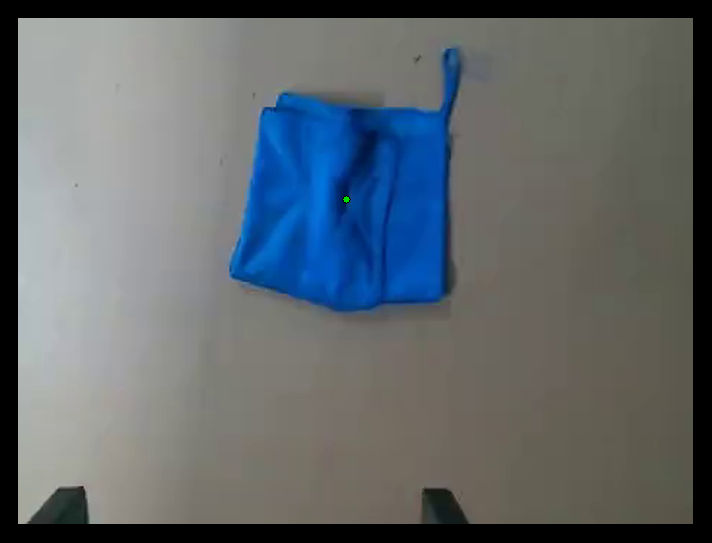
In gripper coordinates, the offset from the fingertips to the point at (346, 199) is 5 cm right, 9 cm up and 27 cm forward.
